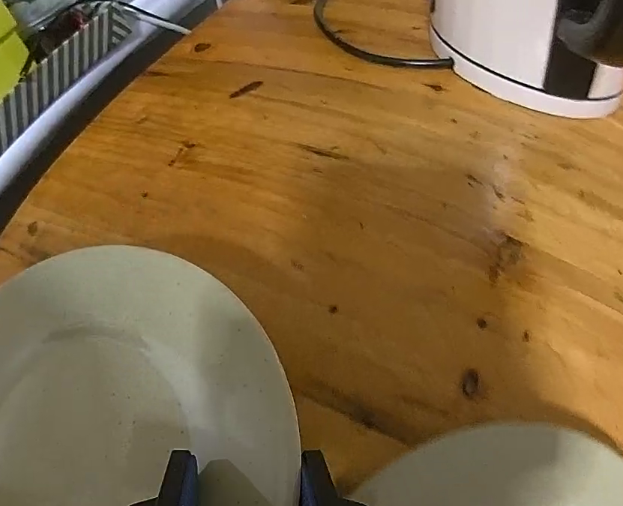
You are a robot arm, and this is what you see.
measured depth of the spot at pixel x=250, y=154 = 24.5cm
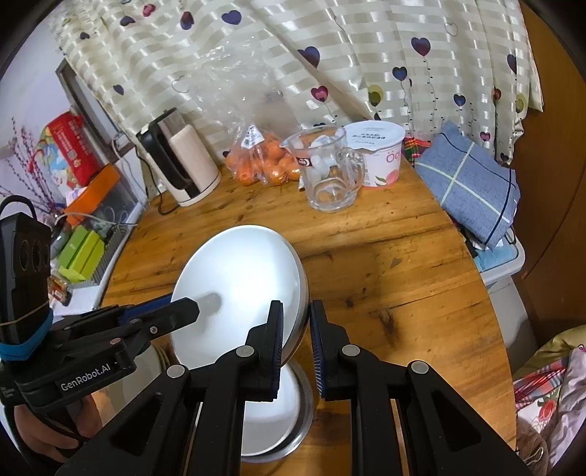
measured depth of the spot at pixel x=453, y=331 = 18.2cm
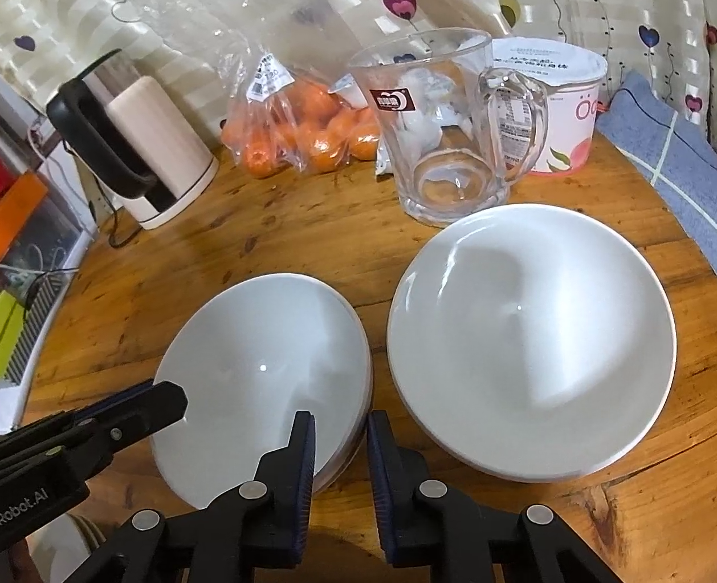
measured depth of the spot at pixel x=615, y=446 = 7.7cm
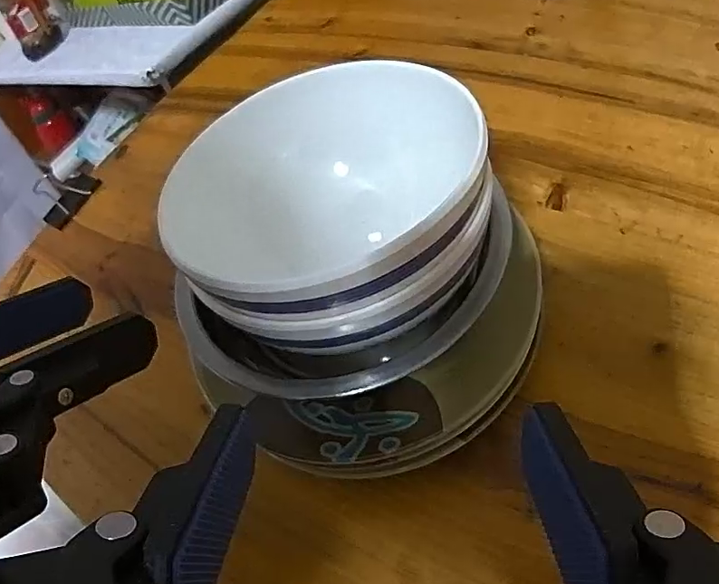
measured depth of the spot at pixel x=121, y=79 = 51.3cm
